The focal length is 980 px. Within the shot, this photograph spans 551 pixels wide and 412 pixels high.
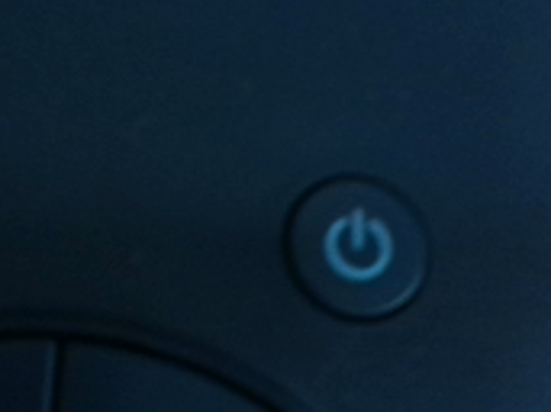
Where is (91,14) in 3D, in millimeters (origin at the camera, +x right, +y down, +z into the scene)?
(-16, -16, 83)

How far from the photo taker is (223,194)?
81 millimetres

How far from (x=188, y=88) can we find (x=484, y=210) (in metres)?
0.03

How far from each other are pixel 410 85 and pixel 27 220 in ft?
0.12

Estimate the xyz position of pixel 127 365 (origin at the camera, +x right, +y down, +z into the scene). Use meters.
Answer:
(-0.011, 0.012, 0.074)

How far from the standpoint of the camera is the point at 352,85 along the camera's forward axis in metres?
0.09

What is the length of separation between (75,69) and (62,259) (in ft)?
0.05

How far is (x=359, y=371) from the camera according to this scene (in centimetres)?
7.9

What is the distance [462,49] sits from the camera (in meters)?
0.09

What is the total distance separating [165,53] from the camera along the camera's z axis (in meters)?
0.08

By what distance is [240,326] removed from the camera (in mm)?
78

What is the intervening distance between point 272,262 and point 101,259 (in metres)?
0.01

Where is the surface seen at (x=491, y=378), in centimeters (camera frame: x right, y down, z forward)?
(1.7, 1.4, 8.1)

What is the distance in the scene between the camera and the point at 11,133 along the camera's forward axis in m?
0.08

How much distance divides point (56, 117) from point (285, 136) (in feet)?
0.06

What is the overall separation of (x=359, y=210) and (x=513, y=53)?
0.02m

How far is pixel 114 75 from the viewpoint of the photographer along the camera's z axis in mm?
82

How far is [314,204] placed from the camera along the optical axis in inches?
3.23
